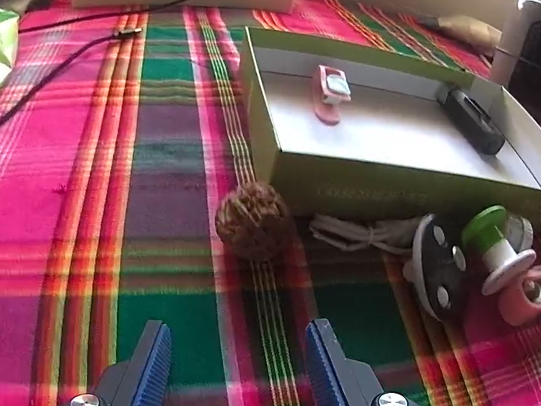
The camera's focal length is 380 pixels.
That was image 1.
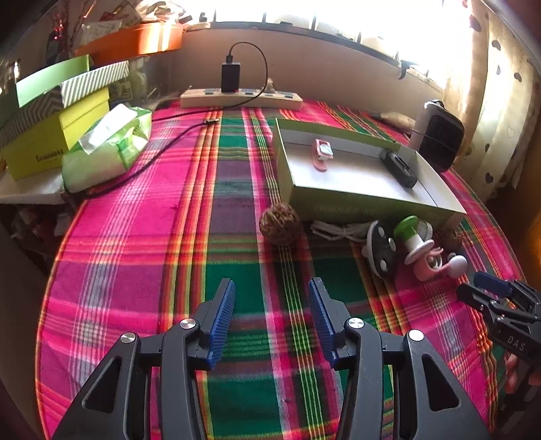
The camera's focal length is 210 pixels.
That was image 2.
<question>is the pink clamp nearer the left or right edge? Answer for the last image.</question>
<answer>Right.</answer>
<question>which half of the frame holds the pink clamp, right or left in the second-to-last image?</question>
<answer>Right.</answer>
